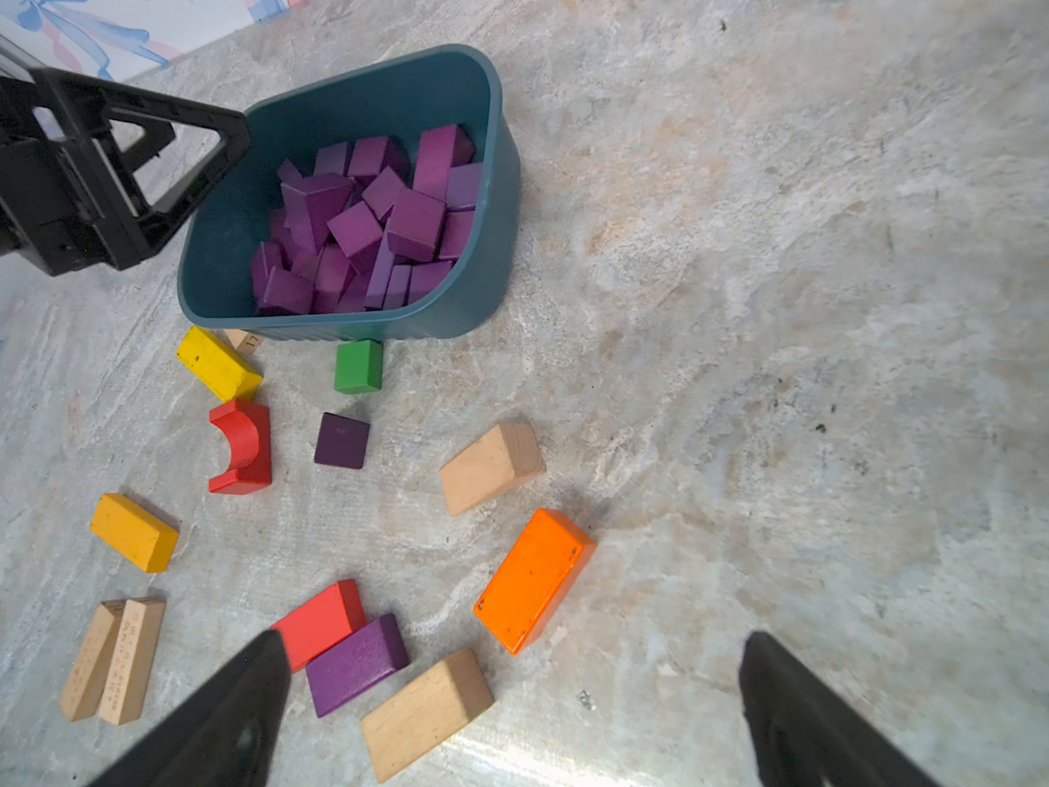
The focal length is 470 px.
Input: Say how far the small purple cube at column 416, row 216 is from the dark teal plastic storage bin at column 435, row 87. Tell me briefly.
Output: Roughly 3.1 inches.
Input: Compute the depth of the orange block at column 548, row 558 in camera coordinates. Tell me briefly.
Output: Close to 9.6 inches.
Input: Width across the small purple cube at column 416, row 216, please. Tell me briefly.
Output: About 1.3 inches.
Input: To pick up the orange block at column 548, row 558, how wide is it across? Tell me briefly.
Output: Best guess: 1.4 inches.
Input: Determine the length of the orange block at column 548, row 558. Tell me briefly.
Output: Around 2.7 inches, longest side.
